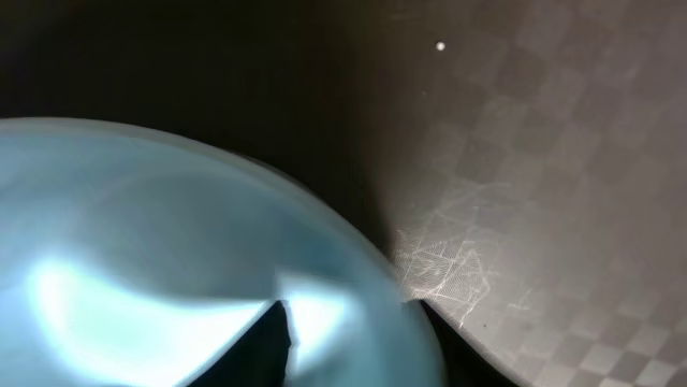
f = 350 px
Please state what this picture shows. The picture shows a close-up of a smooth, rounded light blue object resembling a bowl, with dark gripper parts at the lower edge and a brownish checkered surface beside it.
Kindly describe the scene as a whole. A pale blue, curved object with bright reflections occupies the left side of the view, and dark parts, apparently belonging to a gripper, appear along the bottom edge. To the right is a brownish surface with a faint checkered pattern and some scratches. The upper left area is in deep shadow.
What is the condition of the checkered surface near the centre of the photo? The surface is visibly marked with a cluster of light scratches.
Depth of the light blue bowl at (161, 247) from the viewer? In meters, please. About 0.097 m.
